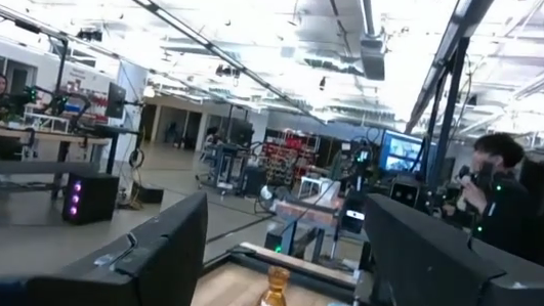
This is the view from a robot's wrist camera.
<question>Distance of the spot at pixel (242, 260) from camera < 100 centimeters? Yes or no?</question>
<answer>Yes</answer>
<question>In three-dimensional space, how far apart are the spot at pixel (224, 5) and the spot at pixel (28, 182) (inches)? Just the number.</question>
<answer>124.8</answer>
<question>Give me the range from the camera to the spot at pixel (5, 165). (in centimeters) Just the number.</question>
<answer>294.9</answer>
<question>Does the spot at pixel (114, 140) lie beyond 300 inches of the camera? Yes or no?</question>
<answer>No</answer>
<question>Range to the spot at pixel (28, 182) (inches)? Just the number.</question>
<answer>138.5</answer>
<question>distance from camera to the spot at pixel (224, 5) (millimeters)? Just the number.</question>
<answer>4333</answer>
